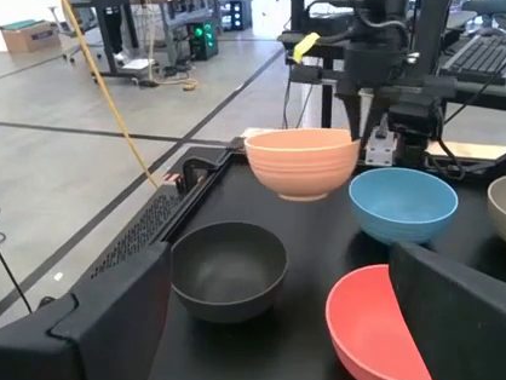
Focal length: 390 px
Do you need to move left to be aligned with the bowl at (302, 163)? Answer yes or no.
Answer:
No.
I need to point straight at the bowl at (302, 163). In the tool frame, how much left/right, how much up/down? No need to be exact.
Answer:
Right: 5 centimetres, down: 6 centimetres.
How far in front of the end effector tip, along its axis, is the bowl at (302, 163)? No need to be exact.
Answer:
33 centimetres.
